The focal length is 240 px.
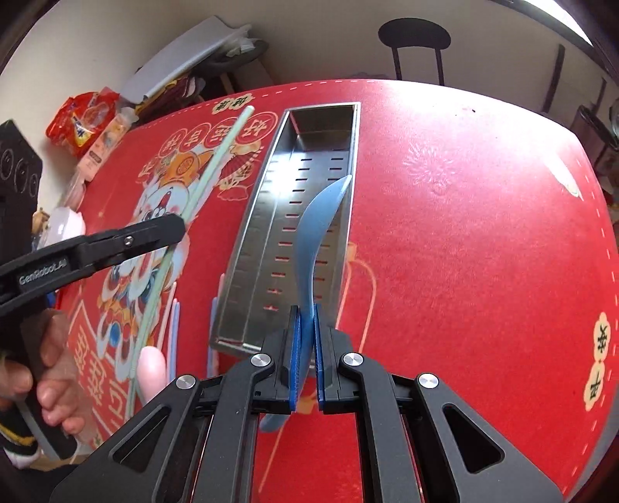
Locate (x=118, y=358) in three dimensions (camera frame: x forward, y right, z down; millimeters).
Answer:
(242, -270, 145)

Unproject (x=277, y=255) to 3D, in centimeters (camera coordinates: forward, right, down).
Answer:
(23.0, -2.7, -0.2)

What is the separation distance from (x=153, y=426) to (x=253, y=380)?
0.126ft

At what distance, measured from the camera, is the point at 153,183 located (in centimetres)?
36.3

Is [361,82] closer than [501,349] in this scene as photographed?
No

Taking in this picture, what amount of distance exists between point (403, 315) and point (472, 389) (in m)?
0.09

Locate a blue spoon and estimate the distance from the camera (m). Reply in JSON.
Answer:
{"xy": [313, 231], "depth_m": 0.116}

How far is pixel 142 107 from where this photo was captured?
0.58m

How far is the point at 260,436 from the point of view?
0.551ft

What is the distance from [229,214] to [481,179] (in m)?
0.30

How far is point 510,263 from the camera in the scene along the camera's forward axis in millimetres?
164

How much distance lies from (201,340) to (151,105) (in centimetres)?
84.8

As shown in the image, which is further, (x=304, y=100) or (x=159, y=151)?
(x=159, y=151)

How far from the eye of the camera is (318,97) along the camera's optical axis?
1.066ft

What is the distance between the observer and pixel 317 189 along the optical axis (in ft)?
0.81

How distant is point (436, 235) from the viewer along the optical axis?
0.644ft

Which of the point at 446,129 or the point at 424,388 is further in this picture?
the point at 446,129

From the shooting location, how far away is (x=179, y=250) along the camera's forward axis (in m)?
0.28

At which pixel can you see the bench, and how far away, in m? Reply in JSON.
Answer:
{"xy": [464, 231], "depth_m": 0.189}
